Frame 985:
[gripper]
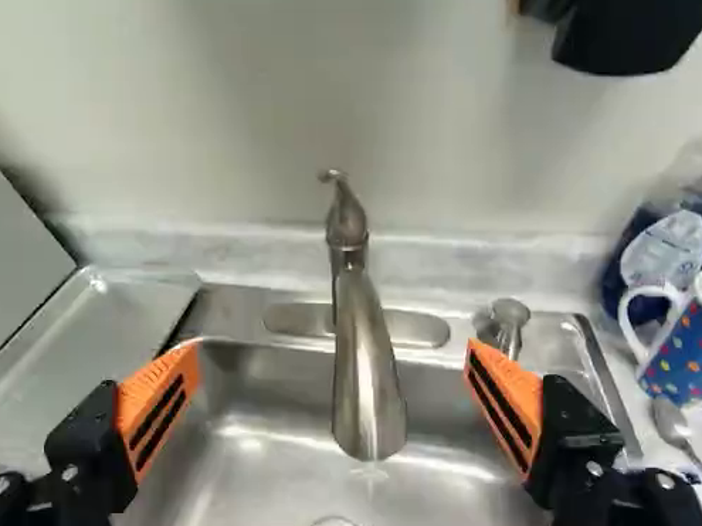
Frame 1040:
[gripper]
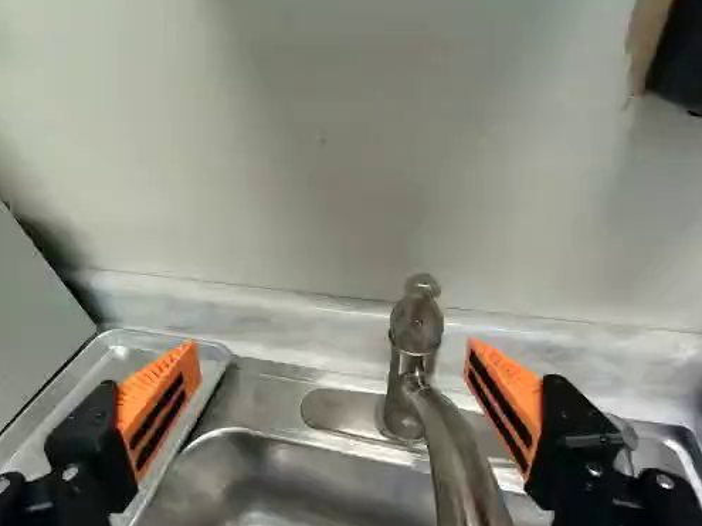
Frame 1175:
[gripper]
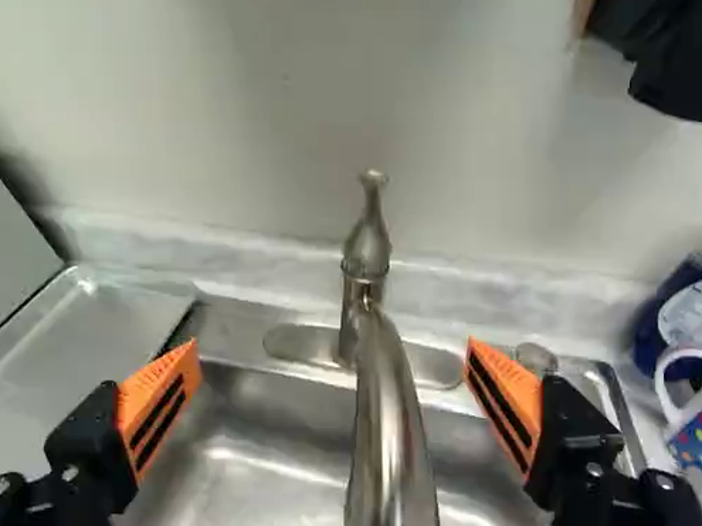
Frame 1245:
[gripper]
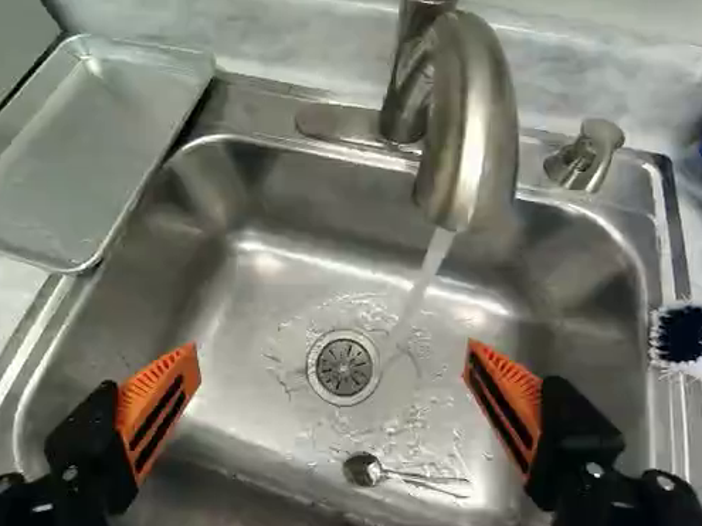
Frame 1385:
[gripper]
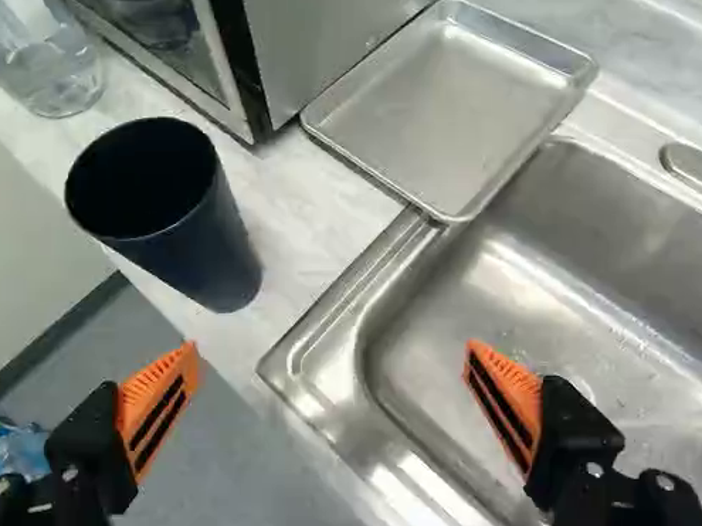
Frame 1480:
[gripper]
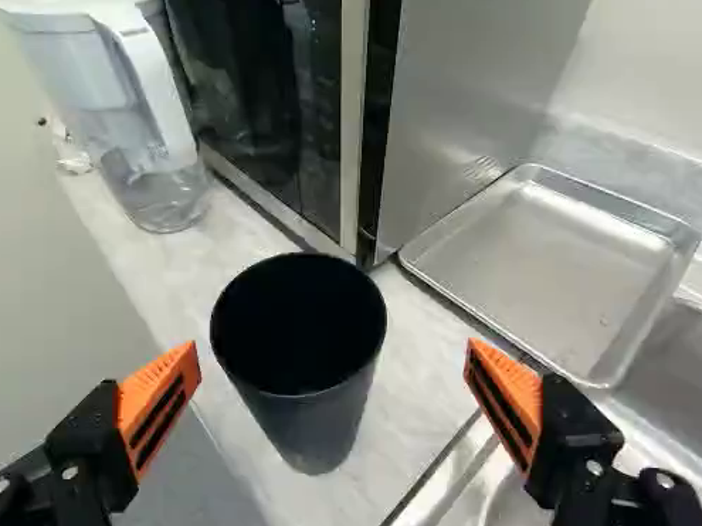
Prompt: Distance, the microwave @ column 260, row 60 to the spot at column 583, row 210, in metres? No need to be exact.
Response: approximately 0.48m

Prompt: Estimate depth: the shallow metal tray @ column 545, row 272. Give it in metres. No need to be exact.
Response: approximately 0.42m

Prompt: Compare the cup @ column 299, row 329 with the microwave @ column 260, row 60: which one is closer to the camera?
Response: the cup

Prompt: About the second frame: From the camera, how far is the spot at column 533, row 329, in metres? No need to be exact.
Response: approximately 0.40m

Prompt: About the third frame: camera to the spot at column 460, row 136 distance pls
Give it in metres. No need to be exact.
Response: approximately 0.34m

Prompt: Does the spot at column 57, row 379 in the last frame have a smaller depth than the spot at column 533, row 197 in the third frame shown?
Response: no

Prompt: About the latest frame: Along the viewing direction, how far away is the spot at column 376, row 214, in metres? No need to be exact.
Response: approximately 0.33m

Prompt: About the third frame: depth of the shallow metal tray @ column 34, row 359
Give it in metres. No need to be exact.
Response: approximately 0.42m

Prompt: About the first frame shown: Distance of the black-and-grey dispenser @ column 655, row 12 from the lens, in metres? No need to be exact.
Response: approximately 0.22m

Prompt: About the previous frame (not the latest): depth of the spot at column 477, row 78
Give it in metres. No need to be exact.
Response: approximately 0.47m

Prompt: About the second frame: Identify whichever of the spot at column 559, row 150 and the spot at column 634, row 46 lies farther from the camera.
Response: the spot at column 559, row 150

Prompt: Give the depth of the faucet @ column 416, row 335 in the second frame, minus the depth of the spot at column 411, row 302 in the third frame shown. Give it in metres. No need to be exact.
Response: -0.18m

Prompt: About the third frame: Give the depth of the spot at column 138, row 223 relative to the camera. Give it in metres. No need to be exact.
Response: approximately 0.49m

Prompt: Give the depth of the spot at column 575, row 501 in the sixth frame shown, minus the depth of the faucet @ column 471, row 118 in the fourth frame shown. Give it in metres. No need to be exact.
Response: -0.07m

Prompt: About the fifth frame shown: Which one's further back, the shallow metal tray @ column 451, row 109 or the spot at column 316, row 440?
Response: the shallow metal tray @ column 451, row 109

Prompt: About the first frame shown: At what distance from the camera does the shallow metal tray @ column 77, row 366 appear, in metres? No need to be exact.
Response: approximately 0.45m

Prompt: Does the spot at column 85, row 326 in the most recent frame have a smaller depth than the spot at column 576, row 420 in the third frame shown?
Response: no

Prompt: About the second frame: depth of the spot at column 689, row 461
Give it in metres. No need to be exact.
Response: approximately 0.37m

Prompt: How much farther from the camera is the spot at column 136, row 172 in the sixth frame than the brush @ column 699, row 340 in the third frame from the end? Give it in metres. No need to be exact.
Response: 0.10m

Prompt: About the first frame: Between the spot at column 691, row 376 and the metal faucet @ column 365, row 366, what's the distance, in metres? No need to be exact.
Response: approximately 0.35m

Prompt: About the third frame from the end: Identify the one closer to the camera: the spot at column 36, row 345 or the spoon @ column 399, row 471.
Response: the spot at column 36, row 345

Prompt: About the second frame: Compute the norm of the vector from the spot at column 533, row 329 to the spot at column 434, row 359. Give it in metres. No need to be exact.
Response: approximately 0.16m

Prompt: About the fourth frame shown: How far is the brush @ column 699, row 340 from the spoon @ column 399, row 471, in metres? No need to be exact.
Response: approximately 0.35m

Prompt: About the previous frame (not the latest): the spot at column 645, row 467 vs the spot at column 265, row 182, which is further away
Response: the spot at column 645, row 467

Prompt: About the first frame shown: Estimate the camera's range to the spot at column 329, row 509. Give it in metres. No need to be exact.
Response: approximately 0.49m

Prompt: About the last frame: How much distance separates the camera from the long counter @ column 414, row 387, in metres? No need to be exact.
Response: approximately 0.31m

